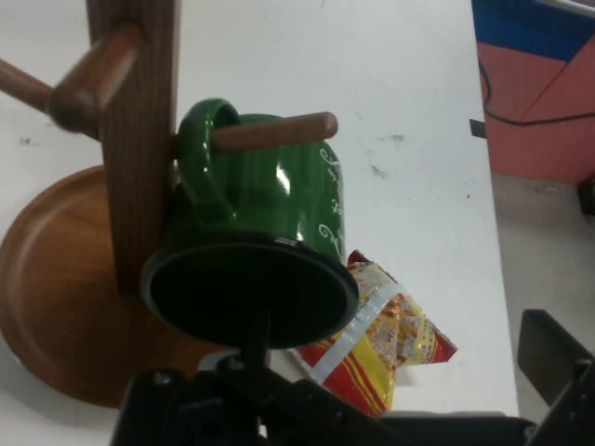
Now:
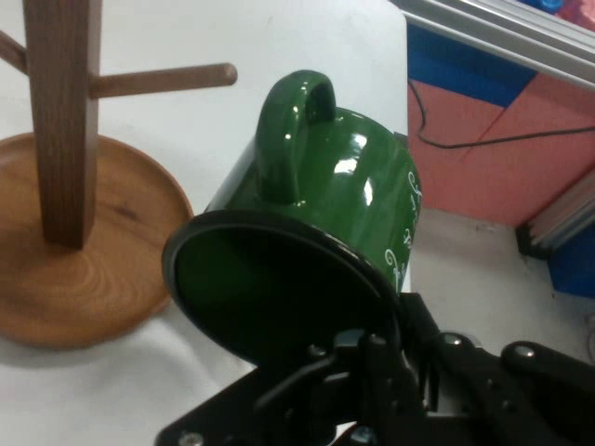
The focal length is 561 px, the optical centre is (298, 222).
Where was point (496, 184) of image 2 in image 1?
[557, 143]
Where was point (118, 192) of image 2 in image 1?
hidden
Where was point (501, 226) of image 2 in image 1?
[562, 185]
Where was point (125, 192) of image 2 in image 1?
hidden
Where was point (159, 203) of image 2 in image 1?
hidden
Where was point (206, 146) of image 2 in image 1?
hidden
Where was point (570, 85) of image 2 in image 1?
out of view
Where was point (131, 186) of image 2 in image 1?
hidden
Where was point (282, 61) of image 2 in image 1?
[341, 51]
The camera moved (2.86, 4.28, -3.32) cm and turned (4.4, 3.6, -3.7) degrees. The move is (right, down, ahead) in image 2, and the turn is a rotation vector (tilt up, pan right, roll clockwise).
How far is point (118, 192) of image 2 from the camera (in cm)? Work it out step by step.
In image 1: hidden, so can't triangulate
Depth by eye ≈ 37.5 cm
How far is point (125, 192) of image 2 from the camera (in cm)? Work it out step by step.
In image 1: hidden, so can't triangulate
Depth by eye ≈ 37.7 cm
